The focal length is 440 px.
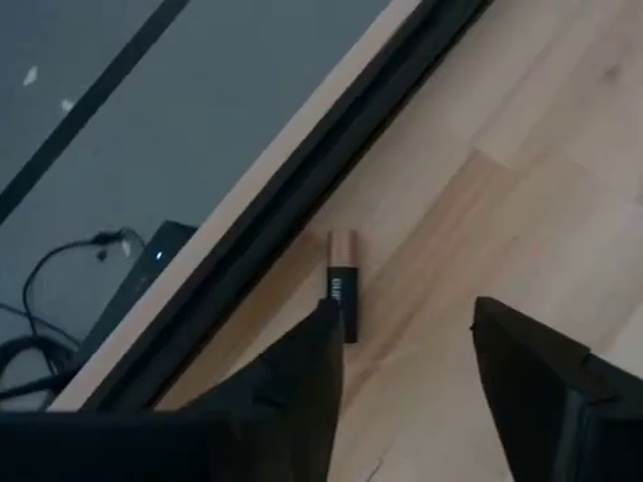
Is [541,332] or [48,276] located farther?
[48,276]

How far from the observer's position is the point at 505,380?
81mm

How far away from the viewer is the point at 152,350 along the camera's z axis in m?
0.19

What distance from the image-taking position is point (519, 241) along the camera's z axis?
0.18m

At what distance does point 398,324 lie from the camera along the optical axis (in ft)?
0.60

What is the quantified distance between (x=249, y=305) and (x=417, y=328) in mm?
76

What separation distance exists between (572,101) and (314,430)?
182 mm

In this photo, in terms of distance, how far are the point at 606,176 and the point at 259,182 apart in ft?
0.49

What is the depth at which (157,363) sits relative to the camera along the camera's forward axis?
0.19 meters

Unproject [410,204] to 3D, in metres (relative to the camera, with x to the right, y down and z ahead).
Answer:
(0.040, -0.016, 0.191)

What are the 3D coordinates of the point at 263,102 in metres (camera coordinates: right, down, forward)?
(-0.154, -0.375, 1.192)

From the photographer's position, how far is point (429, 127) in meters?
0.20

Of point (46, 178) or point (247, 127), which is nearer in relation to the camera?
point (247, 127)

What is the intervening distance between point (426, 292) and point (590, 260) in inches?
2.70

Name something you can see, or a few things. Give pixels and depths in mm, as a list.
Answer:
- black rail (265, 255): 194 mm

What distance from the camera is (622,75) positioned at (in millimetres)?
178

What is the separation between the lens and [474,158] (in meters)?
0.19

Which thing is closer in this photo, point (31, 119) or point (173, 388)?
point (173, 388)
